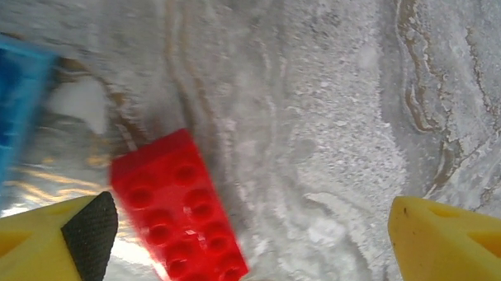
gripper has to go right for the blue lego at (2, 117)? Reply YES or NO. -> NO
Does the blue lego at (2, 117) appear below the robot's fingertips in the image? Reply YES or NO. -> NO
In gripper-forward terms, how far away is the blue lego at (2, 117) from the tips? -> 9 millimetres
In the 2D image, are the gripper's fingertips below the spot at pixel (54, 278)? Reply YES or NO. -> NO
